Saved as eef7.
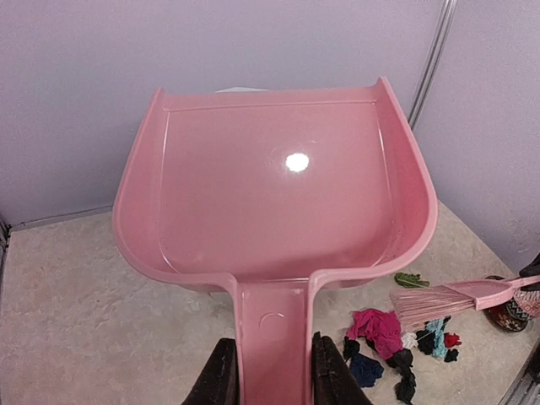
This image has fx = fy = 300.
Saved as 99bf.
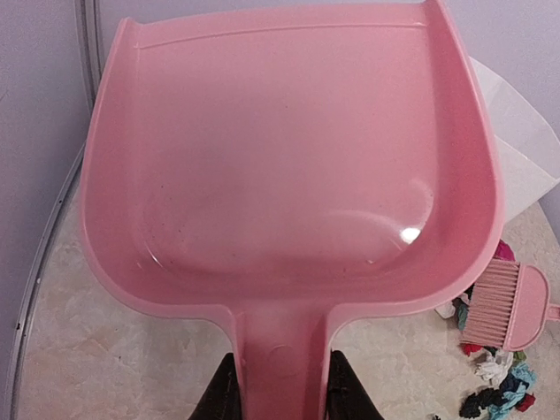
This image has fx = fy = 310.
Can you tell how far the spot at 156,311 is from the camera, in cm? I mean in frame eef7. Around 42.6 cm.
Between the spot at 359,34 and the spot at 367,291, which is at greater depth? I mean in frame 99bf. The spot at 359,34.
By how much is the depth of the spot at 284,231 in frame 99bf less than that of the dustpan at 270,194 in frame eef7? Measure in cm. 3.4 cm.
